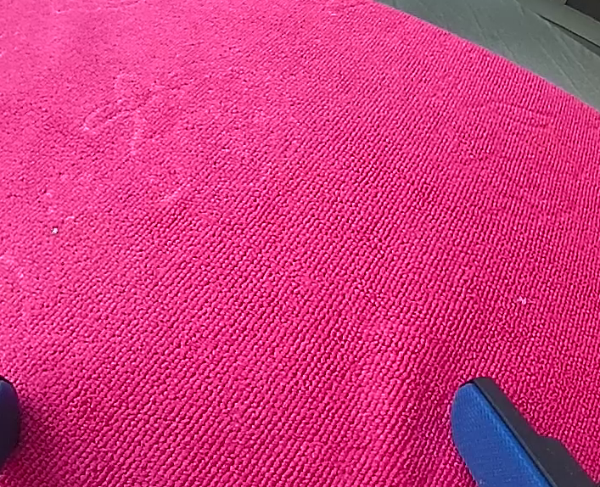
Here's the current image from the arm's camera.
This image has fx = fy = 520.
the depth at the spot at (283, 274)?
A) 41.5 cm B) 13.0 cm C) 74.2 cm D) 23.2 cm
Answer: B) 13.0 cm
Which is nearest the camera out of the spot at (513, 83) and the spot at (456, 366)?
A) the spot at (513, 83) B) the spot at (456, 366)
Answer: B) the spot at (456, 366)
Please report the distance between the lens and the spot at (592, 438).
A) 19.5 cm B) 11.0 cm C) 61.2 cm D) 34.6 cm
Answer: B) 11.0 cm
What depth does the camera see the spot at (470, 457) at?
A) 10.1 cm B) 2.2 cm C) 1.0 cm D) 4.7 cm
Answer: A) 10.1 cm
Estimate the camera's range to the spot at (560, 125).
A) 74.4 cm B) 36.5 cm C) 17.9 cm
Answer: C) 17.9 cm
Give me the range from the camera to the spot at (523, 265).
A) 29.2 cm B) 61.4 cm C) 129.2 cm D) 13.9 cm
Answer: D) 13.9 cm
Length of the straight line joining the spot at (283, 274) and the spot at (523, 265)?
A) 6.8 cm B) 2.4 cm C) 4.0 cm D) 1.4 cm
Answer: A) 6.8 cm
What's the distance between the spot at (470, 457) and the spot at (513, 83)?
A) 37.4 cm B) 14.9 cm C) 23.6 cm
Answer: B) 14.9 cm
